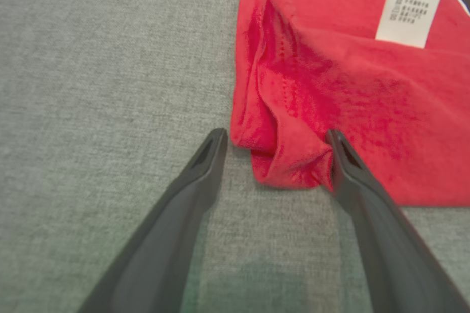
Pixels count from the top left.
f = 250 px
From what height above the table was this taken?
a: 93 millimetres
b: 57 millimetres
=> a
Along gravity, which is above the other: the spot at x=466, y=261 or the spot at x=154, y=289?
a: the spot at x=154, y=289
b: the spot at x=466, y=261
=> a
